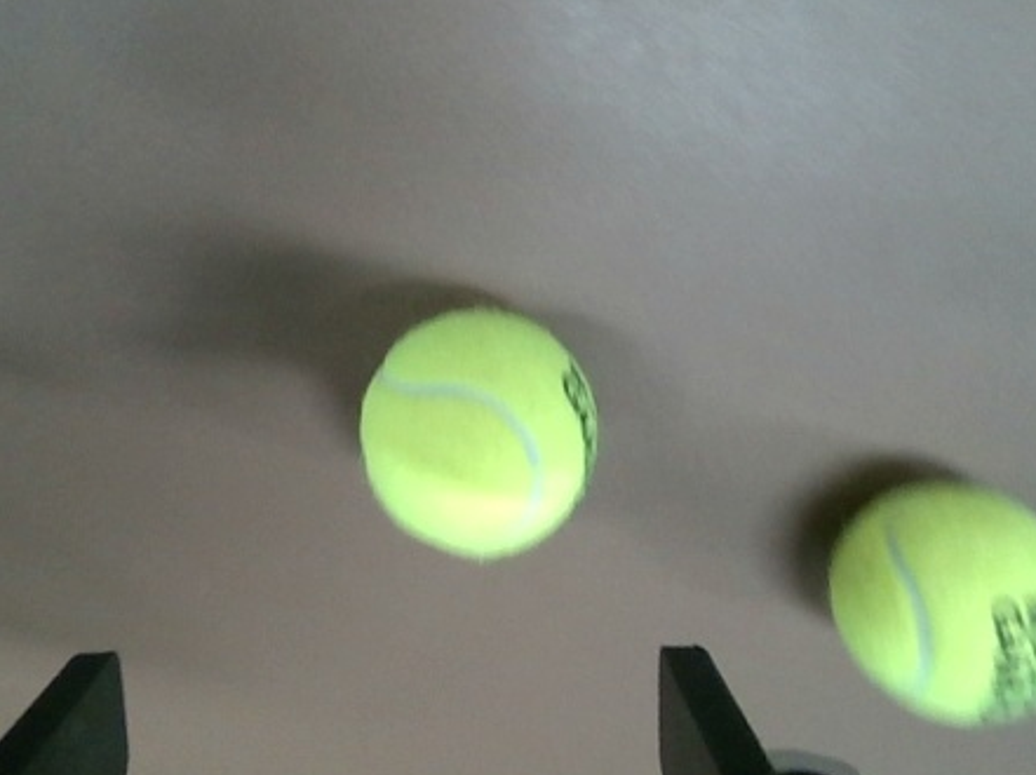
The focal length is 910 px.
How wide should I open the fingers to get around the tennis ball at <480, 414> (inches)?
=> About 2.5 inches.
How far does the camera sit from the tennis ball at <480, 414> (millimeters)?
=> The camera is 235 millimeters from the tennis ball at <480, 414>.
